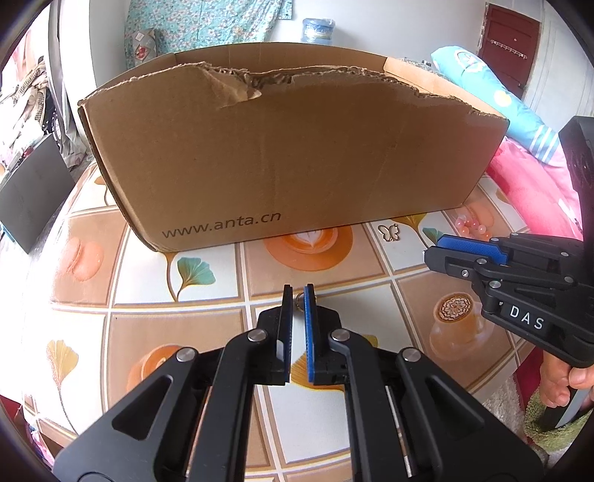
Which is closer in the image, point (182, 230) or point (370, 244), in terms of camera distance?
point (182, 230)

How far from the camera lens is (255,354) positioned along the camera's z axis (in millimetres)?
71

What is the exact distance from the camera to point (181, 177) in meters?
0.100

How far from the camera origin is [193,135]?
8.5cm

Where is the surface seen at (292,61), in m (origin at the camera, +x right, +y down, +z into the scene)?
(-0.009, -0.230, 0.237)

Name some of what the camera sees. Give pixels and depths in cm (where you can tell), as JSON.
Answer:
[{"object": "small metal ring", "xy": [299, 297]}, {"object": "cardboard box", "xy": [297, 159], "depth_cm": 11.3}]

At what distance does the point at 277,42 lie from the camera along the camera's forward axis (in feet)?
0.697

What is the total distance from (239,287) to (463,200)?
23.4 centimetres

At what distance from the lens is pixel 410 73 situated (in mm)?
218

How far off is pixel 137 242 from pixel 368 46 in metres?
2.327

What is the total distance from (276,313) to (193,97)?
97 mm

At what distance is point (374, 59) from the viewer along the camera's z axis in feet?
0.816

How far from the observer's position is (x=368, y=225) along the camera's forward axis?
177 millimetres

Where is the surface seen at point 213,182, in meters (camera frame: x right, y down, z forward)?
(-0.044, -0.027, 0.109)

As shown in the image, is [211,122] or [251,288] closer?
[211,122]

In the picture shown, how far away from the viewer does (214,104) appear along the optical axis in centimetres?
7.7

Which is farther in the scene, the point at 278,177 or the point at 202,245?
the point at 202,245

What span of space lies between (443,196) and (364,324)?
0.466ft
